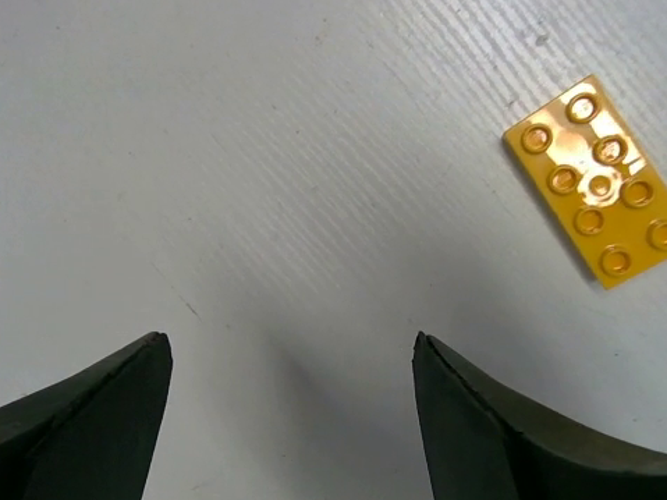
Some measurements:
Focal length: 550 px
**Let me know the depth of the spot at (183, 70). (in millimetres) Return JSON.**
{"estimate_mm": 233}

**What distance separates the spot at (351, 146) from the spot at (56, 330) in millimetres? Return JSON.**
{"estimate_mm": 177}

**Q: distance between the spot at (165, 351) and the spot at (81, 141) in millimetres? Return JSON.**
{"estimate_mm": 149}

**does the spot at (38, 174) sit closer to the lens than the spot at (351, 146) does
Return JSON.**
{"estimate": false}

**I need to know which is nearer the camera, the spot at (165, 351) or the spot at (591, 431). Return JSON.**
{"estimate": "spot at (591, 431)"}

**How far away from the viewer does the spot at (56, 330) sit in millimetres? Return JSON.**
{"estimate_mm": 270}

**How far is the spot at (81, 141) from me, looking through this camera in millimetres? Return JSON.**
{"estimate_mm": 251}

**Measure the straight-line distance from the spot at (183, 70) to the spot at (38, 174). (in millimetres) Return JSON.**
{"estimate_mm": 92}

